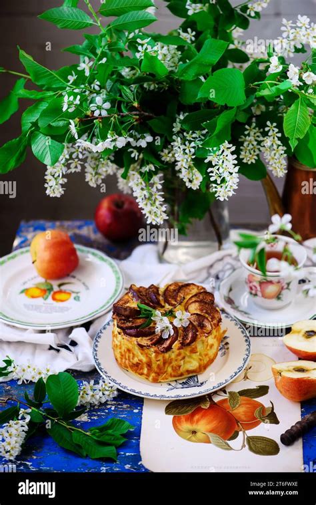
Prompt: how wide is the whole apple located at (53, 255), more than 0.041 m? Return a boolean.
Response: True

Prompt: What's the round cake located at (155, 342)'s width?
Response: 0.15 m.

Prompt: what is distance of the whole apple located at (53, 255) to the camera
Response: 1.54 m.

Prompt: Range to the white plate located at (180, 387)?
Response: 1.32 m.

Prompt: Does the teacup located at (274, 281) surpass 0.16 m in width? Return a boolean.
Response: False

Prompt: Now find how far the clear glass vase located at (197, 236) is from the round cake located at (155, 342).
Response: 0.33 m.

